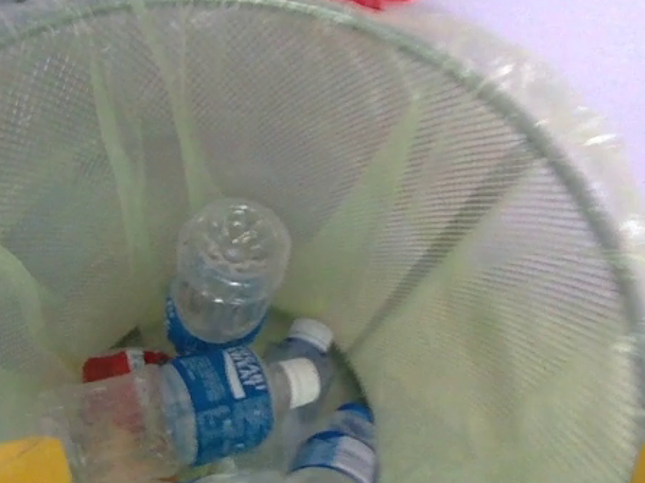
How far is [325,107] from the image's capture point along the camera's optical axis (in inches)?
10.54

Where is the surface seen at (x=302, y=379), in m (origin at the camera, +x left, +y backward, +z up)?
(0.013, -0.374, -0.092)

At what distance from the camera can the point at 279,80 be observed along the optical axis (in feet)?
0.845

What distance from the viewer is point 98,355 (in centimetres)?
39.6

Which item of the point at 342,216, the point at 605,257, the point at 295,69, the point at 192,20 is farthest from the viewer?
the point at 342,216

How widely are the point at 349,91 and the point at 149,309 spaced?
22.4 centimetres

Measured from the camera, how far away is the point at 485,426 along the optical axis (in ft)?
0.862

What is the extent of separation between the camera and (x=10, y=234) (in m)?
0.234

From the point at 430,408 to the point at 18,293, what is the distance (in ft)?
0.726

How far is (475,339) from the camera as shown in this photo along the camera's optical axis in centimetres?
28.0

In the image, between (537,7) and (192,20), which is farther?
(537,7)

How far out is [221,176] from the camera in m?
0.303

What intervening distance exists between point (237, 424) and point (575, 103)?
241 mm

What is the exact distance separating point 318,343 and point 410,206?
0.175 metres

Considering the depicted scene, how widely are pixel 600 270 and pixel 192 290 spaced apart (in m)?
0.209

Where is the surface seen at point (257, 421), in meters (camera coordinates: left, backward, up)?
(0.038, -0.330, -0.106)

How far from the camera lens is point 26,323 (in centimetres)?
27.0

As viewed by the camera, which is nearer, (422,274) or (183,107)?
(183,107)

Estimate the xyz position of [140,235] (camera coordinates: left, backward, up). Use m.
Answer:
(0.101, -0.318, 0.003)

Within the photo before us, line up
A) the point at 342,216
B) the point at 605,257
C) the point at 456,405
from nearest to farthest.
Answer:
the point at 605,257 → the point at 456,405 → the point at 342,216

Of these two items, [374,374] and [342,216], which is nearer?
[342,216]

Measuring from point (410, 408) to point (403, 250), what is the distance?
0.108 meters

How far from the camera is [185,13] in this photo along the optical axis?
0.743 ft
